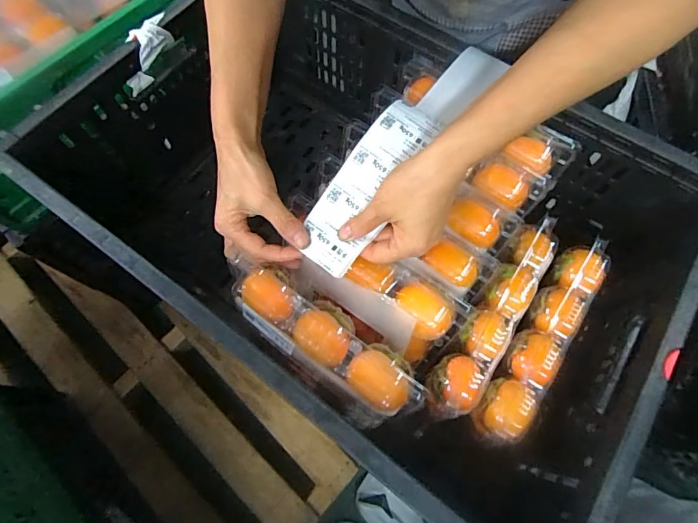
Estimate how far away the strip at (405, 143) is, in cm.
40.5
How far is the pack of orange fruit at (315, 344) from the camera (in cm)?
38.0
